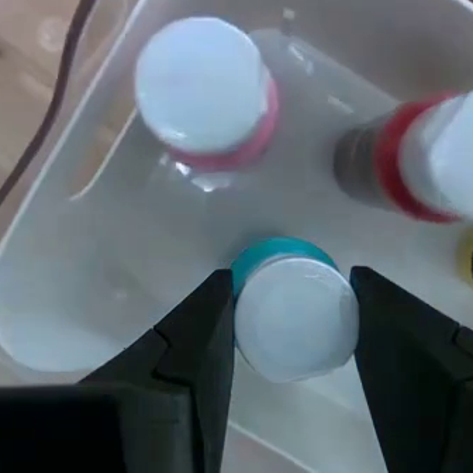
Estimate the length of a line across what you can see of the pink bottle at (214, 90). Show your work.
True size ≈ 2.6 cm
Opposite edges: (146, 124), (265, 65)
Size in the image = √((265 − 146)² + (124 − 65)²) = 133 px
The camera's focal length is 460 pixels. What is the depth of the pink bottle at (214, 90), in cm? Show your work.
Distance = focal length × true size ÷ size in the image = 460 × 2.6 ÷ 133 = 9.0 cm
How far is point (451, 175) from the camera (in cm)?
9.1
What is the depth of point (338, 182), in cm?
19.0
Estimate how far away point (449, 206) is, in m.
0.094
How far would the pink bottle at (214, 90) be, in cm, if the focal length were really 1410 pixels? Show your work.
Distance = focal length × true size ÷ size in the image = 1410 × 2.6 ÷ 133 = 27.6 cm
